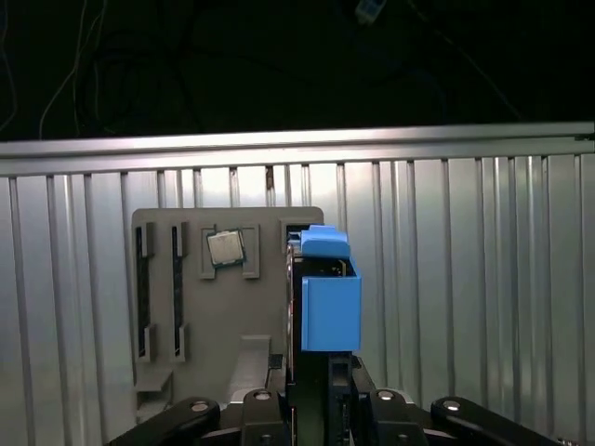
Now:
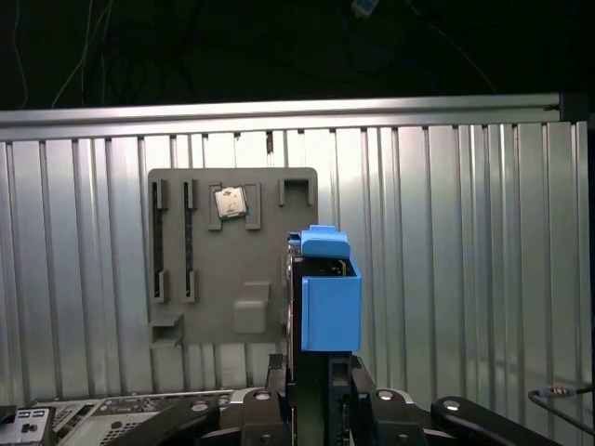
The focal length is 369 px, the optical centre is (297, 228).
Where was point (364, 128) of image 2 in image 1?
[376, 162]
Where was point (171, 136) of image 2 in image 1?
[158, 171]
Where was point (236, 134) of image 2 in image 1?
[232, 168]
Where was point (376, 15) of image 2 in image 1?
[381, 21]
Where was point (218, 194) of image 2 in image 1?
[211, 239]
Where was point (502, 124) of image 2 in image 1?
[530, 156]
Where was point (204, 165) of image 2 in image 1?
[195, 205]
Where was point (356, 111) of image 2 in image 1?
[367, 142]
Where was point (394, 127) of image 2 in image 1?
[410, 160]
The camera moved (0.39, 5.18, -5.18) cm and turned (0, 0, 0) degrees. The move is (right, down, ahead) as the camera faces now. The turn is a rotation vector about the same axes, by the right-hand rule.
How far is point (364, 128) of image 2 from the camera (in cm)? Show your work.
Match in image 1: (376, 162)
Lens distortion: small
Without the rotation = (376, 162) rotated by (0, 0, 0) degrees = (376, 162)
Shift in y = 162 - 128 = 34 px
Pixels from centre = 162 - 228 = -66 px
Depth = (focal length * move down - pixels from centre * move ahead) / shift = (369 * 5.18 - (-66) * (-5.18)) / 34 = (1911.42 - 341.88) / 34 = 1569.54 / 34 = 46.2 cm
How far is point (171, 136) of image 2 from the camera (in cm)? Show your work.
Match in image 1: (158, 171)
Lens distortion: small
Without the rotation = (158, 171) rotated by (0, 0, 0) degrees = (158, 171)
Shift in y = 171 - 136 = 35 px
Pixels from centre = 171 - 228 = -57 px
Depth = (focal length * move down - pixels from centre * move ahead) / shift = (369 * 5.18 - (-57) * (-5.18)) / 35 = (1911.42 - 295.26) / 35 = 1616.16 / 35 = 46.2 cm
